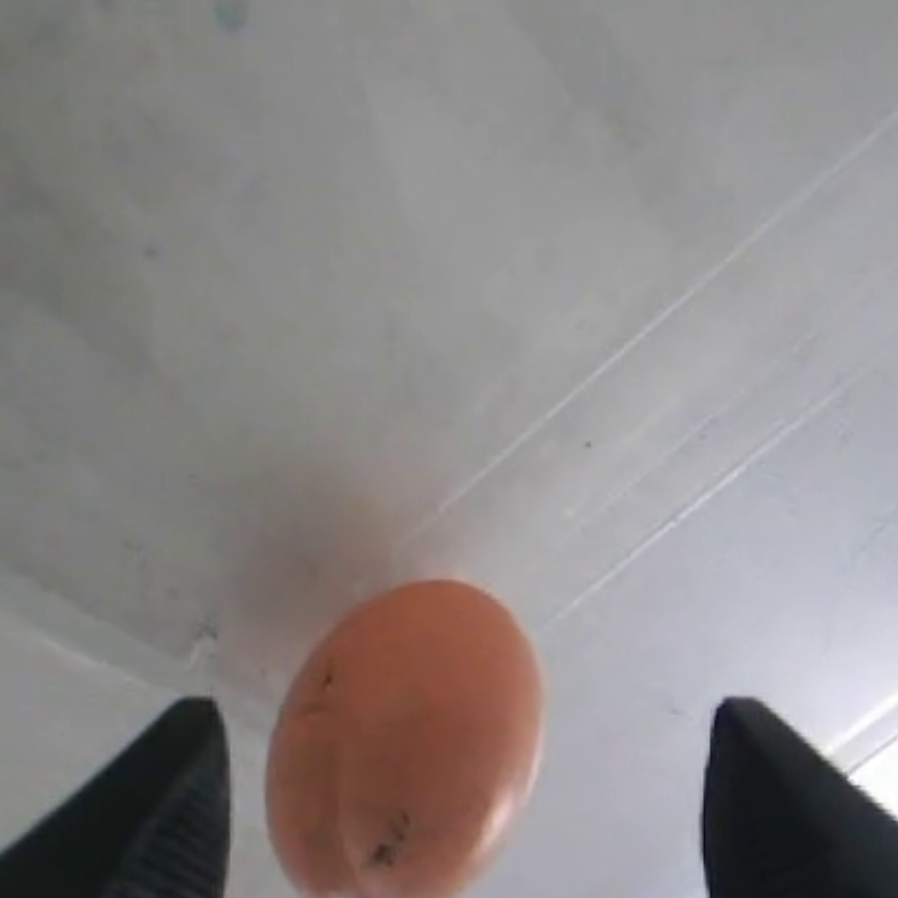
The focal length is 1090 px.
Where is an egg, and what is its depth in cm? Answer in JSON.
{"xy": [410, 750], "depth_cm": 16.0}
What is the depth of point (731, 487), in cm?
20.8
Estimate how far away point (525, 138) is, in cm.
15.4
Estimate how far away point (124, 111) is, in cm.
13.4
